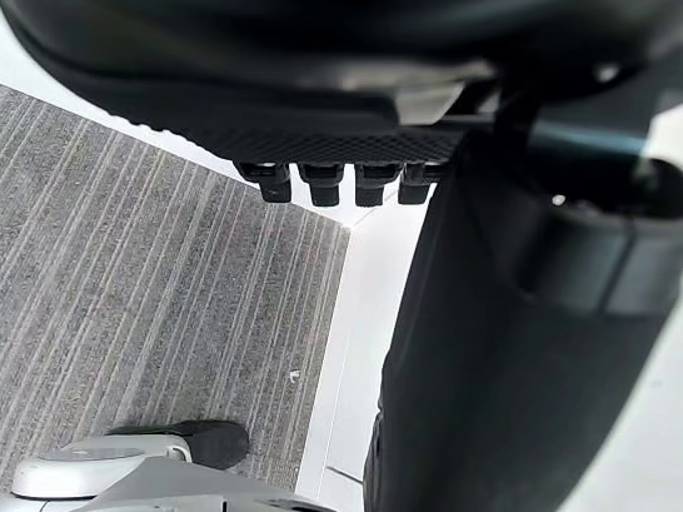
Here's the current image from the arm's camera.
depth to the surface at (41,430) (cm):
50
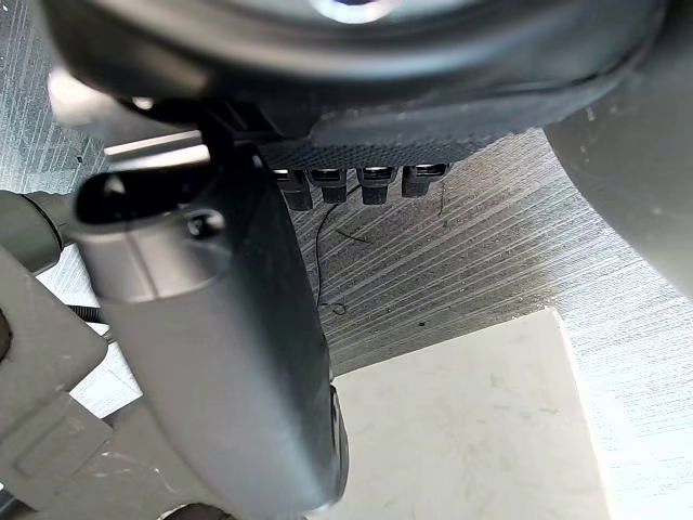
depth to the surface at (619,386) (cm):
74
